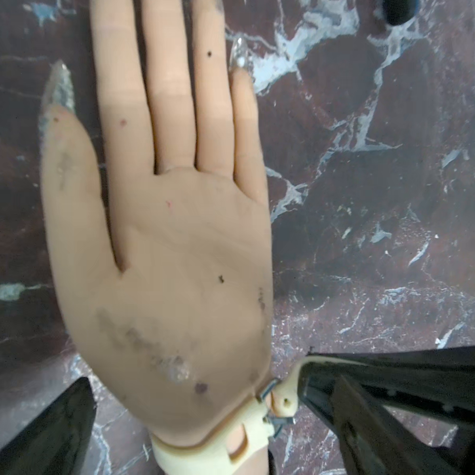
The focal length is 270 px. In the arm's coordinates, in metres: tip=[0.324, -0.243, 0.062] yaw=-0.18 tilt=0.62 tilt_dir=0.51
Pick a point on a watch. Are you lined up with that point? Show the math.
Watch: at (204, 448)
Going straight down, the gripper lands at: (212, 387)
Gap right in the image ≈ -0.005 m
Gap up in the image ≈ -0.018 m
Image right, in the arm's axes = (cos(yaw), sin(yaw)) = (cos(-0.18), sin(-0.18)) = (0.984, -0.179)
Image up, in the arm's axes = (-sin(yaw), cos(yaw)) = (0.179, 0.984)
Move = gap right × image right + gap up × image up = -0.005 × (0.984, -0.179) + (-0.018) × (0.179, 0.984) = (-0.008, -0.017) m
New position = tip + move = (0.324, -0.243) + (-0.008, -0.017) = (0.316, -0.260) m
Length of the move = √((-0.008)² + (-0.017)²) = 0.019 m
Lined up (within 0.02 m)? 0.019 < 0.02, so yes
